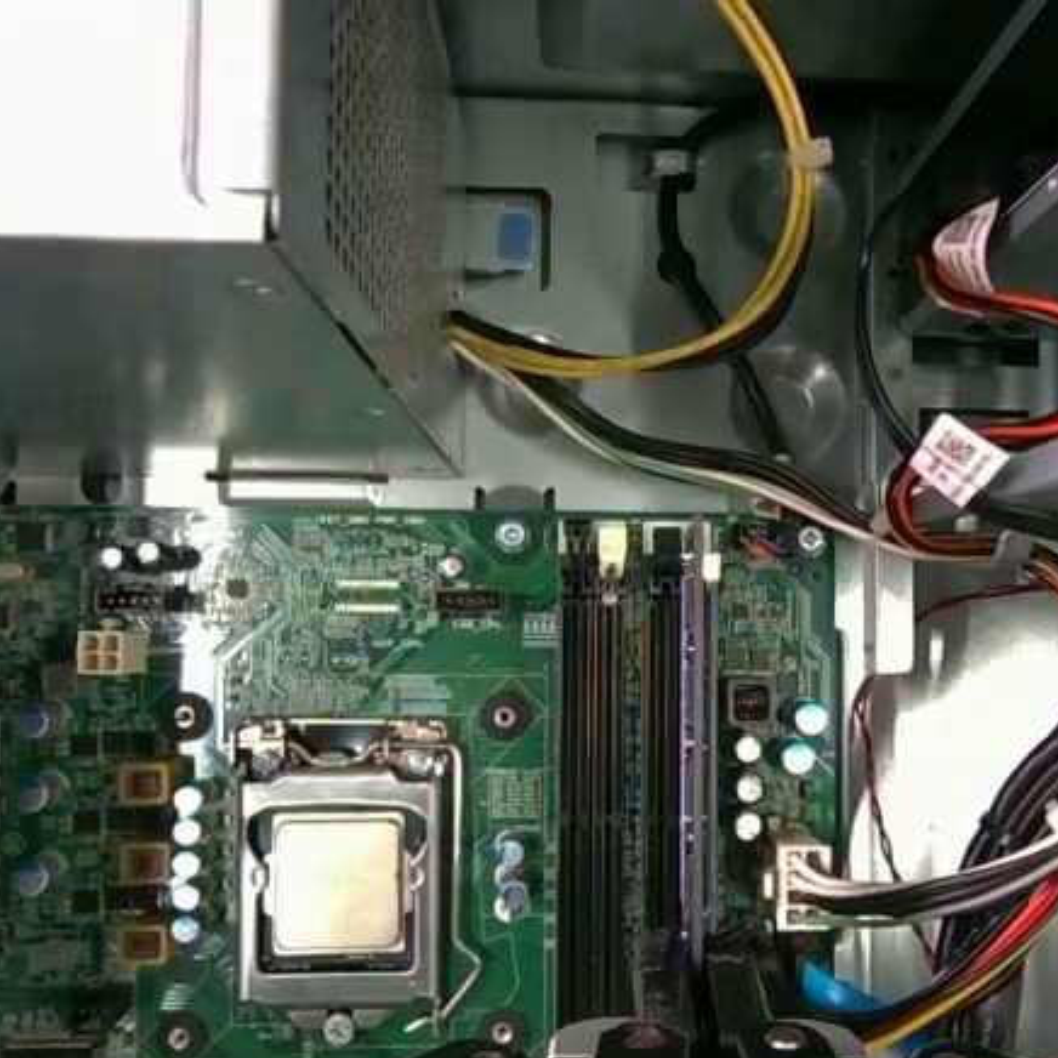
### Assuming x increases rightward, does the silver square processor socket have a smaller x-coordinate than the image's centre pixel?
Yes.

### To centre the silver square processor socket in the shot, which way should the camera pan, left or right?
Left.

